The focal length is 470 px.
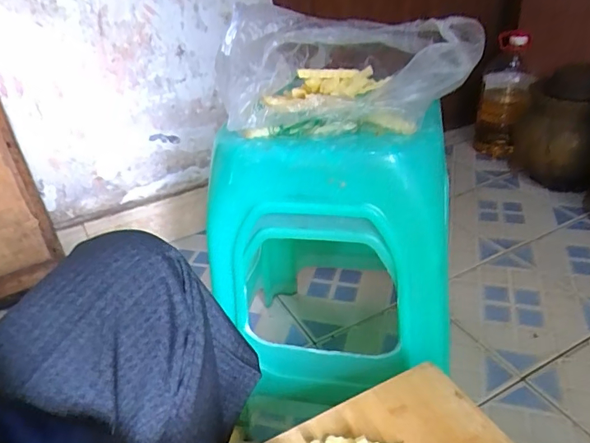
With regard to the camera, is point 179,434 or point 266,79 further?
point 266,79

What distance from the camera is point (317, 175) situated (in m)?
0.49

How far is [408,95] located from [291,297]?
57.4cm

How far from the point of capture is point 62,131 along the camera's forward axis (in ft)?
3.13

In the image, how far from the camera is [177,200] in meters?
1.14

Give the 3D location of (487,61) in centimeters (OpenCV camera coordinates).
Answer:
(53.3, -44.5, 131.0)

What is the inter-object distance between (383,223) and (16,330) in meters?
0.34

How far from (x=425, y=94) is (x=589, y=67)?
37.08 inches

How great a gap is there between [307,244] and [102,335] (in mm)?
559

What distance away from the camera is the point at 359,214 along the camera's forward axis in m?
0.49

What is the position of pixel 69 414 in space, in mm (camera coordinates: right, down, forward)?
(-158, 136, 326)

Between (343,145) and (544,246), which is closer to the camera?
(343,145)

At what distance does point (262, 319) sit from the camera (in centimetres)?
92.7

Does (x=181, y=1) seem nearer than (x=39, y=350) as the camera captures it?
No

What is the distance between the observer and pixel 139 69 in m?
0.98

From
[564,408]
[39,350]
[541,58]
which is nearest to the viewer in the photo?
[39,350]

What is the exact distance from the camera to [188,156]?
111.6cm

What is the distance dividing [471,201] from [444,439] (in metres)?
0.89

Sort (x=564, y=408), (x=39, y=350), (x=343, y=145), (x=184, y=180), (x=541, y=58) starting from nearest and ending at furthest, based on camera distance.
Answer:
(x=39, y=350)
(x=343, y=145)
(x=564, y=408)
(x=184, y=180)
(x=541, y=58)

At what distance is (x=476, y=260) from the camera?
3.350ft

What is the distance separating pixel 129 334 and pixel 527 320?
76.2 centimetres

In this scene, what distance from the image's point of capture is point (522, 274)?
0.97 meters

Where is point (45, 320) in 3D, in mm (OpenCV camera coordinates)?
(-184, 73, 342)
